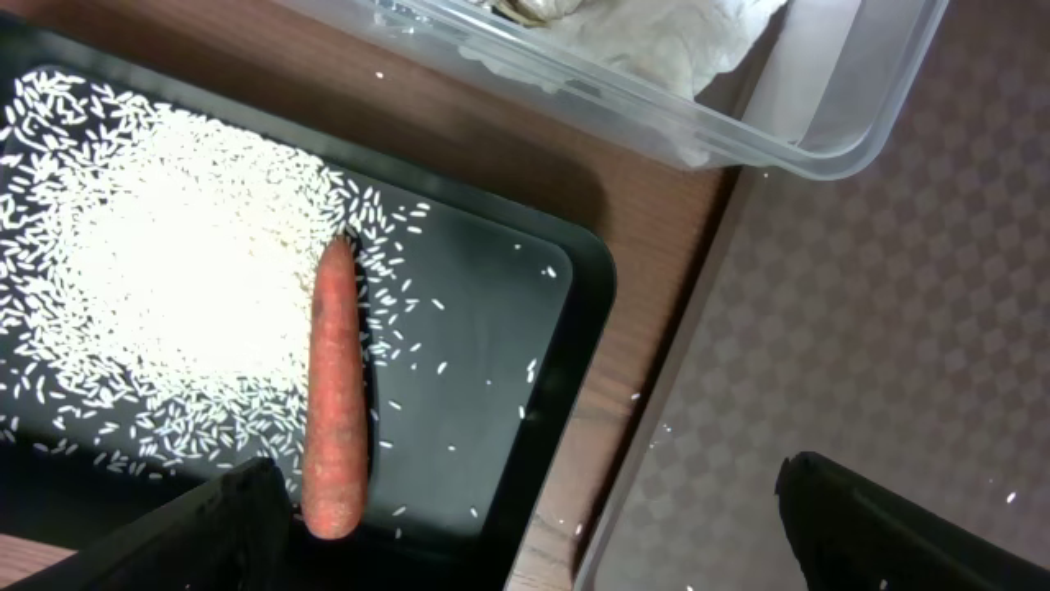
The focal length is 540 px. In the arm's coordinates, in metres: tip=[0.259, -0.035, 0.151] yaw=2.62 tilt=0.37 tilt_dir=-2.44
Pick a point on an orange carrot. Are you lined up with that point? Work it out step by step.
Orange carrot: pixel (337, 424)
Going straight down, the gripper lands at: (482, 331)
Offset right in the picture ≈ -0.062 m
Offset up in the picture ≈ -0.036 m
Picture right, in the arm's axes = (cos(yaw), sin(yaw)) = (cos(2.62), sin(2.62)) = (-0.867, 0.498)
Picture up, in the arm's axes = (-sin(yaw), cos(yaw)) = (-0.498, -0.867)
Move = offset right · picture right + offset up · picture up = -0.062 · (-0.867, 0.498) + (-0.036) · (-0.498, -0.867) = (0.072, 0.000) m
Target = tip + move = (0.259, -0.035) + (0.072, 0.000) = (0.331, -0.035) m
Length of the move = √(0.072² + 0.000²) = 0.072 m
Lined up (within 0.02 m)? 0.072 ≥ 0.02, so no
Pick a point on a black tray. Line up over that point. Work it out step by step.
Black tray: pixel (522, 317)
Going straight down, the gripper lands at: (482, 331)
Offset right in the picture ≈ 0.019 m
Offset up in the picture ≈ 0.006 m
Picture right, in the arm's axes = (cos(yaw), sin(yaw)) = (cos(2.62), sin(2.62)) = (-0.867, 0.498)
Picture up, in the arm's axes = (-sin(yaw), cos(yaw)) = (-0.498, -0.867)
Move = offset right · picture right + offset up · picture up = 0.019 · (-0.867, 0.498) + 0.006 · (-0.498, -0.867) = (-0.019, 0.004) m
Target = tip + move = (0.259, -0.035) + (-0.019, 0.004) = (0.240, -0.031) m
Length of the move = √((-0.019)² + 0.004²) = 0.019 m
Lined up before moving (within 0.02 m)? 0.019 < 0.02, so yes
